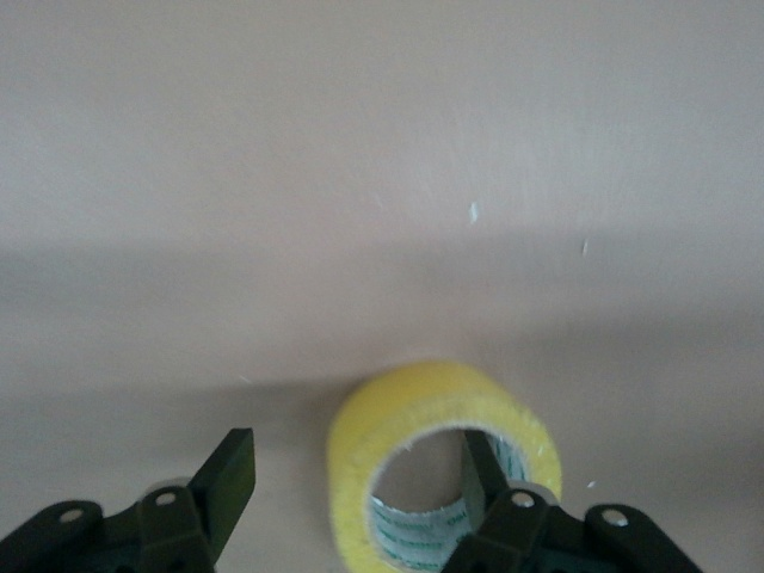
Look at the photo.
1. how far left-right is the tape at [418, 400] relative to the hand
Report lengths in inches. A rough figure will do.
Measured sideways from the fingers, the position of the tape at [418, 400] is 1 inch right.
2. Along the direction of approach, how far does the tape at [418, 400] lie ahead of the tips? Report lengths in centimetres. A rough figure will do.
Projected onto the approach axis, the distance from the fingertips to the tape at [418, 400] comes to 4 centimetres.
